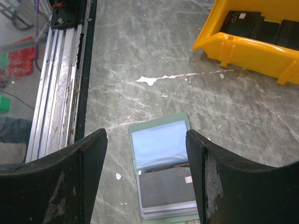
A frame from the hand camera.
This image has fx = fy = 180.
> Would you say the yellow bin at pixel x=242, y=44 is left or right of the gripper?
right
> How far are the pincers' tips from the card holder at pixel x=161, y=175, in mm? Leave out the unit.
149
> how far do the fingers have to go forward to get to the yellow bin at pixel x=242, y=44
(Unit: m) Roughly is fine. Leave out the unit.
0.14
